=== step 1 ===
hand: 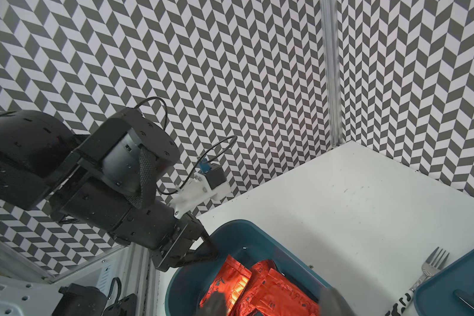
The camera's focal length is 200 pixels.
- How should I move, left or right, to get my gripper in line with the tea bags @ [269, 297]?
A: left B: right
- B
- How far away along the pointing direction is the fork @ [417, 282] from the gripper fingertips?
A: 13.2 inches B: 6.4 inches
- B
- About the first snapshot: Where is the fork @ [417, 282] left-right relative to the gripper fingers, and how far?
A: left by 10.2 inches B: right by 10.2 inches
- B
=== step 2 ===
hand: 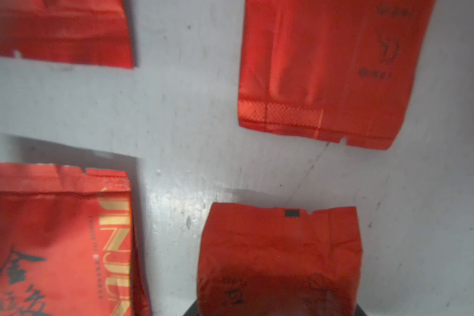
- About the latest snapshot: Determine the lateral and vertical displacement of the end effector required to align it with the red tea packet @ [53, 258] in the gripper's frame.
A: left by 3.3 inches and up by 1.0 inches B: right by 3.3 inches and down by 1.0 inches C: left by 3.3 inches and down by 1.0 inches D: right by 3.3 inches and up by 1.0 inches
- A
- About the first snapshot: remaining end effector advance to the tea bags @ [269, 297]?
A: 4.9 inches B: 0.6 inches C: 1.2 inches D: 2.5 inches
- A
